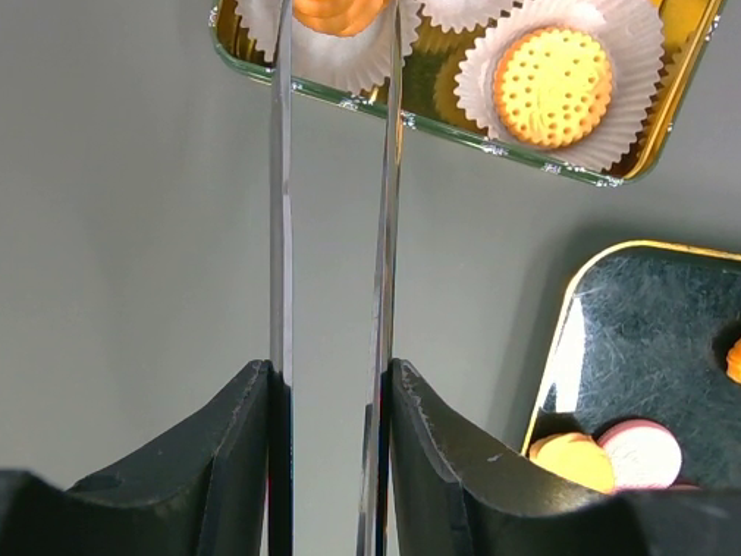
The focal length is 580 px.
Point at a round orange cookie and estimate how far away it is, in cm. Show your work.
Pixel: (555, 74)
Edges: (493, 88), (612, 88)
Size in the image = 612 − 493 = 119 px
Real size ≈ 4.9 cm
Depth = focal length × real size ÷ size in the image = 580 × 4.9 ÷ 119 = 23.9 cm
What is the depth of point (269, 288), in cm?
27.8
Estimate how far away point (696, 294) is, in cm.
27.3
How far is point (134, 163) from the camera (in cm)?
26.3
